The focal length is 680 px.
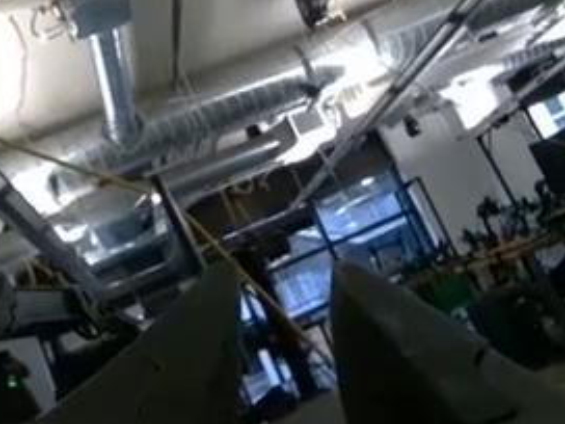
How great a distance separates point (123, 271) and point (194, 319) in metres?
5.366

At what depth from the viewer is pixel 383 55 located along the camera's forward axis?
4726 millimetres

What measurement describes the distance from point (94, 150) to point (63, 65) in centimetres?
82.0

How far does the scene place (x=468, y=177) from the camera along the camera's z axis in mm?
5433

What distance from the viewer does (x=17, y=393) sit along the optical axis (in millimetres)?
479

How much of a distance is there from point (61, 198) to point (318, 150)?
210.8 cm

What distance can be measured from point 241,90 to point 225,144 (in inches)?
33.62

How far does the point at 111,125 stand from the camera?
4.016 meters

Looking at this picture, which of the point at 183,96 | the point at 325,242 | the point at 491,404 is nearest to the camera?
the point at 491,404

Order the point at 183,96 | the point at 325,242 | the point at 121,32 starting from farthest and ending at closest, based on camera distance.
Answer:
the point at 325,242, the point at 183,96, the point at 121,32

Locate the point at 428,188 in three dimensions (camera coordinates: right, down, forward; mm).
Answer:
(1141, -195, 5431)

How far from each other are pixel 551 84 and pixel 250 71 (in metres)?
2.600

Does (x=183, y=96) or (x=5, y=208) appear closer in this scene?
(x=5, y=208)

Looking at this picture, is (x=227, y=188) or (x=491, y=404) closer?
(x=491, y=404)

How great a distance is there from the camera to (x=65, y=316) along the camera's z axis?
642 mm

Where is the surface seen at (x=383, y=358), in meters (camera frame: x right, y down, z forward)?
(0.012, 0.018, 0.085)

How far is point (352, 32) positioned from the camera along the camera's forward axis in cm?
454.0

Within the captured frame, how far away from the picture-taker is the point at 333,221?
5423 mm

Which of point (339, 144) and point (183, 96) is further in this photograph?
point (339, 144)

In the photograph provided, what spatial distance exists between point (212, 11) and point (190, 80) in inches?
27.70

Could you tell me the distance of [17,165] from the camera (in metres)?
3.900

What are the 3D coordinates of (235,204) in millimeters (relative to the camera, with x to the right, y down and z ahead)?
(-385, -63, 5418)

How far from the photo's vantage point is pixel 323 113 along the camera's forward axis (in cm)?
533.6
